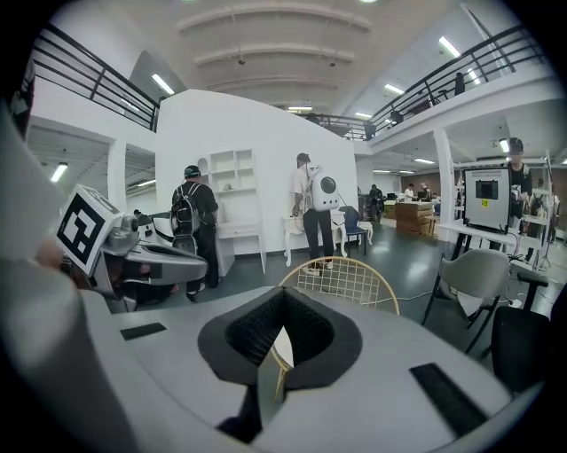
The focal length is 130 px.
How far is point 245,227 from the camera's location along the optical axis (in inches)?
68.83

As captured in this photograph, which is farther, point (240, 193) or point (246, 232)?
point (240, 193)

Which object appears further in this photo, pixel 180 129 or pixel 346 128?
pixel 346 128

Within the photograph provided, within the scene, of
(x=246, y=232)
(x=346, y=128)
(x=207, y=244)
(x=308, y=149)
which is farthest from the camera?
(x=346, y=128)

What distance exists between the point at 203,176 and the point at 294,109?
19.287ft

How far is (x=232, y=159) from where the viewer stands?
204.1 cm

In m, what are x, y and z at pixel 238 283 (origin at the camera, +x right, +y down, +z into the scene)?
(-0.607, 0.765, 1.674)

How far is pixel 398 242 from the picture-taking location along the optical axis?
220.0 cm

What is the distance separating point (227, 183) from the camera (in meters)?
2.105

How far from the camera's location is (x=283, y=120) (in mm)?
1975

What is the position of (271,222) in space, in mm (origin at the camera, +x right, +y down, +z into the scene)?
(-200, -62, 2309)

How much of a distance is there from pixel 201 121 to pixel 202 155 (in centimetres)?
82.0

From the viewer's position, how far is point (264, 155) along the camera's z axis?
2.082 m

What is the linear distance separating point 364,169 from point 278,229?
4.439 m

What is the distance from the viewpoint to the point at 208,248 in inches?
59.38

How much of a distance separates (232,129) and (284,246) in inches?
89.52

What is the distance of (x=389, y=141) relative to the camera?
2605mm
